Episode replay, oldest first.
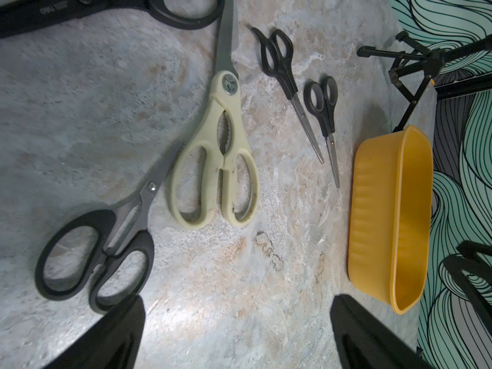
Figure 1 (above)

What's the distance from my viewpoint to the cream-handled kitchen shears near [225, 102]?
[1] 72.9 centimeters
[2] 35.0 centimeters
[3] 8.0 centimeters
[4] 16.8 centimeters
4
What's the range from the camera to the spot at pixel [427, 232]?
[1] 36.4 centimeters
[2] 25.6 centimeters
1
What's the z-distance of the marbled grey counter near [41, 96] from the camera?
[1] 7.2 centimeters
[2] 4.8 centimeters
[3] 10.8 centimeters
3
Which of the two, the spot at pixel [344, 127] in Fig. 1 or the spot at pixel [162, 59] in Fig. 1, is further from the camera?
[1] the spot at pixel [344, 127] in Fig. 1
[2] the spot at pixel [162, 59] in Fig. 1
1
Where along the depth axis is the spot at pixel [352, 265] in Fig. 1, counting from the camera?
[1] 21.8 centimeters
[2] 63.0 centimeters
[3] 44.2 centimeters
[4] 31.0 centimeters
4
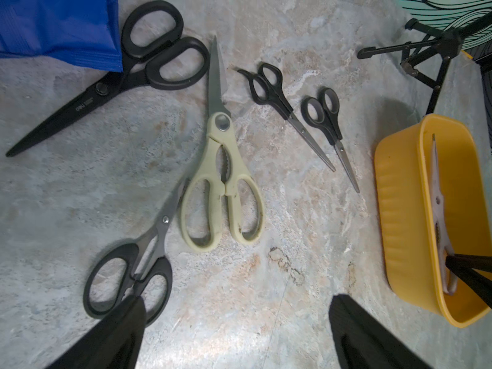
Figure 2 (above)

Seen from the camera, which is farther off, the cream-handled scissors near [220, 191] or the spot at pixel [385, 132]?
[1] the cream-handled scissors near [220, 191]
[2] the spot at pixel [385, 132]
2
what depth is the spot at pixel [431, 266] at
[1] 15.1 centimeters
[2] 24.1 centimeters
2
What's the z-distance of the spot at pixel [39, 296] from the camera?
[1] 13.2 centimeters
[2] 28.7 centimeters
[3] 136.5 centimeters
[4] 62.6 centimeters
1
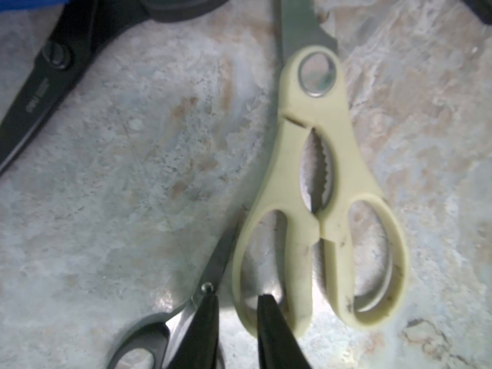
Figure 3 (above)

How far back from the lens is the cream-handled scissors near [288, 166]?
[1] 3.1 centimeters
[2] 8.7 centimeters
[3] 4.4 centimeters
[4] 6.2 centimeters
2
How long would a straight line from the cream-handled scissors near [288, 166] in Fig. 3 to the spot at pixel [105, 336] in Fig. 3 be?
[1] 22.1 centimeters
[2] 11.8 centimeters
2
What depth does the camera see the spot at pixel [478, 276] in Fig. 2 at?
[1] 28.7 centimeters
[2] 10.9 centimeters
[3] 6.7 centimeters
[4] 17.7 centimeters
1
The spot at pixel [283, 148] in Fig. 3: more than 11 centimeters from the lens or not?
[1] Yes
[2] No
2
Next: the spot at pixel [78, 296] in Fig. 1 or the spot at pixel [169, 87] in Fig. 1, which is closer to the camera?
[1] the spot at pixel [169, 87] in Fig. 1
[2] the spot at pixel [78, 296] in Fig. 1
2
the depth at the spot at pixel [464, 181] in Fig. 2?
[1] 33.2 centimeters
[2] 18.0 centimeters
1
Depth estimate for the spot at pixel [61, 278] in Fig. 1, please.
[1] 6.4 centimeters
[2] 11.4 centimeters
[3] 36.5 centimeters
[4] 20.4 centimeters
2
